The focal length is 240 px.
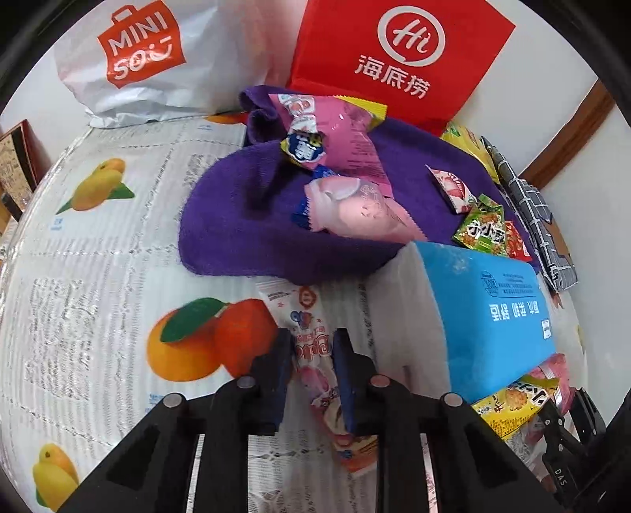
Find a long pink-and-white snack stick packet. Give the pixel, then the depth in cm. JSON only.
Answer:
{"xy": [304, 300], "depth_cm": 13.9}

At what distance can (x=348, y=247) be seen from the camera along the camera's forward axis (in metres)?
0.125

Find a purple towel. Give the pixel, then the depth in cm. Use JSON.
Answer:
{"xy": [245, 221], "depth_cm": 11.3}

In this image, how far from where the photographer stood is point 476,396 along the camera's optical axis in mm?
80

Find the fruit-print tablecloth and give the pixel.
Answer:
(99, 276)

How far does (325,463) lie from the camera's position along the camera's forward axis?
10.1 cm

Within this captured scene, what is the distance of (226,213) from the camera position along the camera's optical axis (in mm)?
113

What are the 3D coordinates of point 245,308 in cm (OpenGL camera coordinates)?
(-3.7, -1.9, -13.1)

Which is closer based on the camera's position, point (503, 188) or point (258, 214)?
point (258, 214)

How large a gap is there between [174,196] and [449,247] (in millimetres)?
184

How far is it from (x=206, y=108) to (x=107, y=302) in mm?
222

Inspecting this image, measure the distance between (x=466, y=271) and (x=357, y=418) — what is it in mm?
90

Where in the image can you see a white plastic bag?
(138,59)

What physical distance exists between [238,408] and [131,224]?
146mm

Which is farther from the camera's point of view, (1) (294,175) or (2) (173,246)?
(1) (294,175)

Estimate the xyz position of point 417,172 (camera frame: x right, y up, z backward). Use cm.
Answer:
(12.4, 11.9, -24.8)

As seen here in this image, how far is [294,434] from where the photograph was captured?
106mm

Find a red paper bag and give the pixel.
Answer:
[398,59]

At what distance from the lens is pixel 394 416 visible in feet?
0.199

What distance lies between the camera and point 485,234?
0.188 meters

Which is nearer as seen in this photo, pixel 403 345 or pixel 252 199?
pixel 403 345

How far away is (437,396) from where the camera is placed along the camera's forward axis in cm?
8.6
